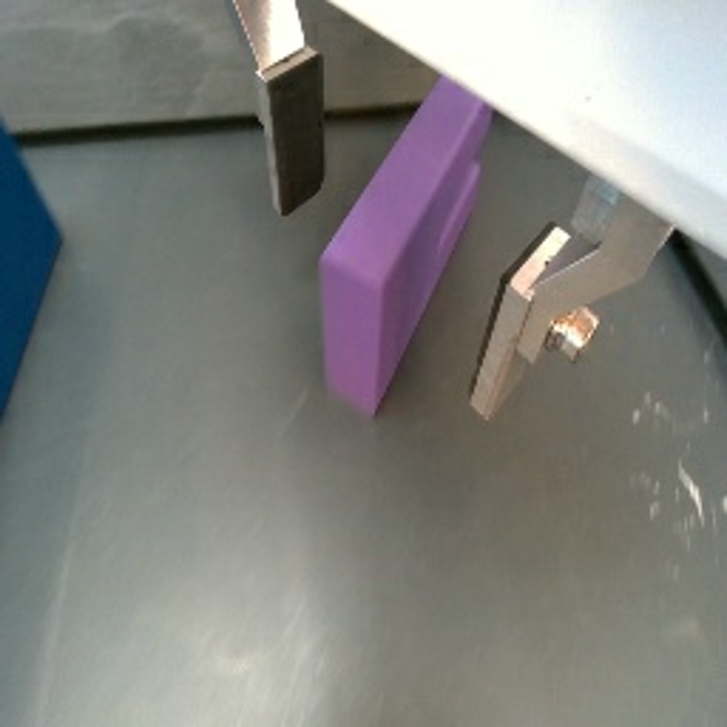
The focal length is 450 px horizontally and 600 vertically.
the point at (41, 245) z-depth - 7.3 inches
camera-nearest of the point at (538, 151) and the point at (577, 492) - The point at (577, 492)
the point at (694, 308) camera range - 7.4 inches
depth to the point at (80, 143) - 9.2 inches
